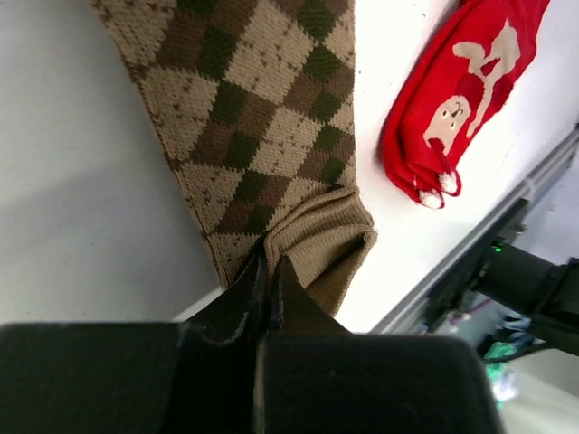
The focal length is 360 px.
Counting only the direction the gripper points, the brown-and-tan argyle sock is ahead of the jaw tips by 16 mm.
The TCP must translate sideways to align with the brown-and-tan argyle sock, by 7 mm to the left.
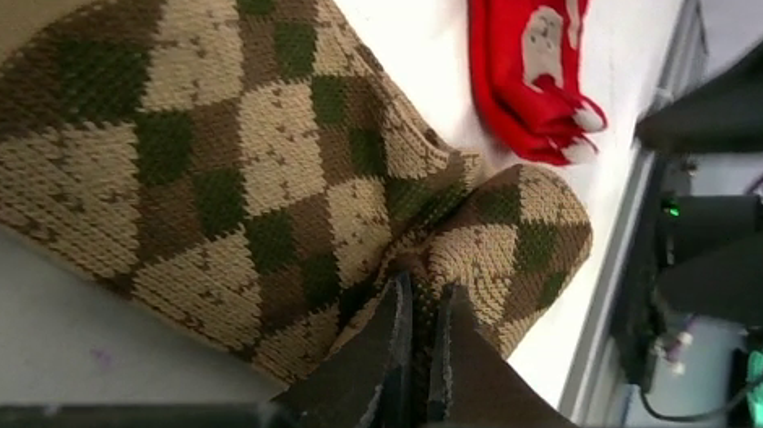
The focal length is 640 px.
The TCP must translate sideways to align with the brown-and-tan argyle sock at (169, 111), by 43 mm to the left.
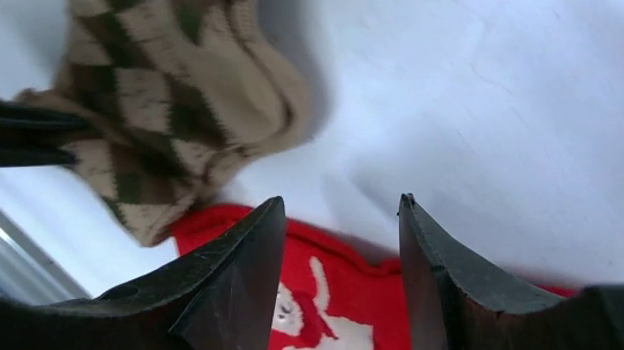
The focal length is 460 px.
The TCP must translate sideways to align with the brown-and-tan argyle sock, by 59 mm to the left.
